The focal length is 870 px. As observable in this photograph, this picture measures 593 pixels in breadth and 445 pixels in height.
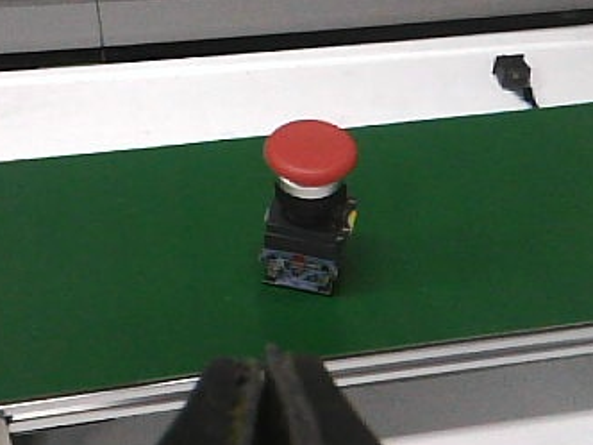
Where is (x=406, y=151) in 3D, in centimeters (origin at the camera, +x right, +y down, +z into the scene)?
(5.8, -3.8, 46.9)

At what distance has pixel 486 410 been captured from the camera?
0.441m

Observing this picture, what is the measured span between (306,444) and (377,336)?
0.291 metres

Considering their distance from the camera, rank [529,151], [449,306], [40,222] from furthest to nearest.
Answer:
[529,151] → [40,222] → [449,306]

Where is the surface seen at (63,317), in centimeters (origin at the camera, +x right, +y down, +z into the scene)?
(-10.2, 4.2, 38.2)

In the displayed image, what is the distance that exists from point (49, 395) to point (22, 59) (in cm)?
34.1

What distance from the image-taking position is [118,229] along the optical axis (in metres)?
0.420

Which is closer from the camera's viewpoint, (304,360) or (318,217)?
(304,360)

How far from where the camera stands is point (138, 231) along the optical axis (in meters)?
0.420

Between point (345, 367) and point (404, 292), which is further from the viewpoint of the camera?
point (404, 292)

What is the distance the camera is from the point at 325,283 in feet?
1.276

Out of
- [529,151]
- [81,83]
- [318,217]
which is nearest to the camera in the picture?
[318,217]

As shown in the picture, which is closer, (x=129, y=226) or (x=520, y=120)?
(x=129, y=226)

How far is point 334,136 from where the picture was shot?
356 millimetres

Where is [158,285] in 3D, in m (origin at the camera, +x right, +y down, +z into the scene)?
(-0.063, 0.028, 0.396)

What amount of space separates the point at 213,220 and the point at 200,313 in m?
0.058

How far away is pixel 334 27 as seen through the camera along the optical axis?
0.656 meters

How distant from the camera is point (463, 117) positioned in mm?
490

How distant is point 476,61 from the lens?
0.651m

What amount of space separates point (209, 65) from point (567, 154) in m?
0.273

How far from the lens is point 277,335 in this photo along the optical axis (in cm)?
38.0

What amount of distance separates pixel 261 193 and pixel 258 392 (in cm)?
33.4

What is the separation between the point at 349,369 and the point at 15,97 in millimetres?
342
